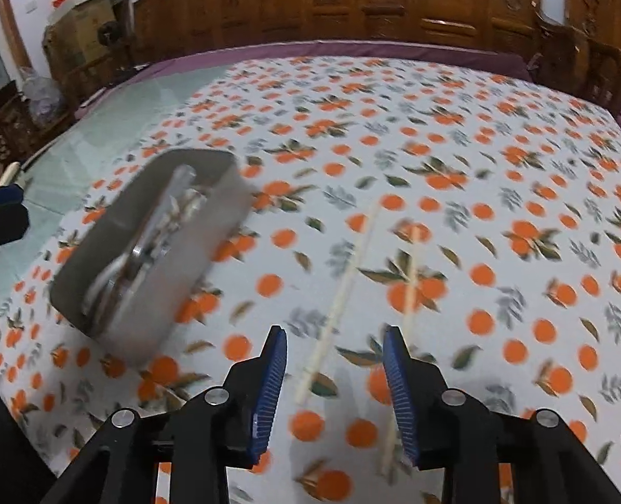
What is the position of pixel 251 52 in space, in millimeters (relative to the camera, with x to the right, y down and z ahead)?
(-257, -819, 1120)

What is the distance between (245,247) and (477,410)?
24.1cm

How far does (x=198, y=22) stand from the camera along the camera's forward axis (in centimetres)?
126.4

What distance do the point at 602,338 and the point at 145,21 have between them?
88.72 inches

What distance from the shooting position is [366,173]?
1.059ft

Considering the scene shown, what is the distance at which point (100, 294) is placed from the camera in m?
0.258

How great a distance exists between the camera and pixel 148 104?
63.5 centimetres

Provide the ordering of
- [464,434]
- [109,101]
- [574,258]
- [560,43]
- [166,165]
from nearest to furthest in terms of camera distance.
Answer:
[464,434] → [574,258] → [166,165] → [560,43] → [109,101]

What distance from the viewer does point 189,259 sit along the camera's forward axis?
25.0cm

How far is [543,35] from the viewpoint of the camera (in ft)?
2.009

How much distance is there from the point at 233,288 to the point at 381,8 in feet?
4.039

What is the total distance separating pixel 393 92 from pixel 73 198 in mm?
558

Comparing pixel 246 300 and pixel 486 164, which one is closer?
pixel 246 300

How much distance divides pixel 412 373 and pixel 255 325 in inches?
6.24

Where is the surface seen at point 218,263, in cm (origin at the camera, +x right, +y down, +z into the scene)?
(-8.2, 1.0, 27.7)

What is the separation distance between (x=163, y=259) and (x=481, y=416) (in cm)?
22.2

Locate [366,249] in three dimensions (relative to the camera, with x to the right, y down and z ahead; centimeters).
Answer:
(4.6, -0.2, 26.1)

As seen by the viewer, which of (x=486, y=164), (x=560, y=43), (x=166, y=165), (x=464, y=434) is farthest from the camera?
(x=560, y=43)

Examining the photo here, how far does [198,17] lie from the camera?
1250 millimetres

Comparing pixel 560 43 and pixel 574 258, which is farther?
pixel 560 43

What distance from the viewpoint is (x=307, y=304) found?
0.781ft

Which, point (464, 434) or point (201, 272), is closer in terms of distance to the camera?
point (464, 434)

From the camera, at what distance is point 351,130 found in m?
0.383
